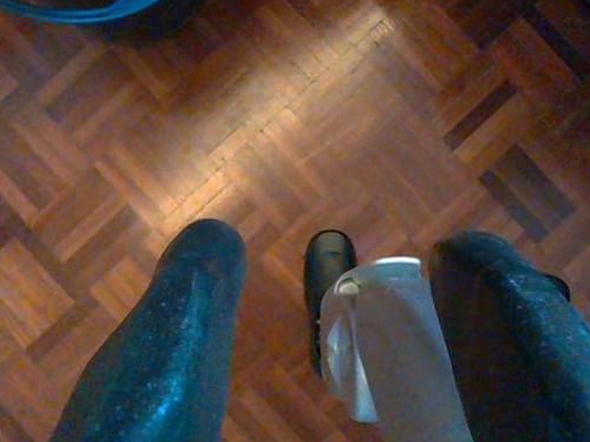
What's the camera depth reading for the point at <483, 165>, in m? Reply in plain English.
Its depth is about 0.650 m.
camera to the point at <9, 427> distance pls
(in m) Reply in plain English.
Close to 0.644 m.
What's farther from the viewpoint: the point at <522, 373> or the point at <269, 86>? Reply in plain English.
The point at <269, 86>, it's more distant.
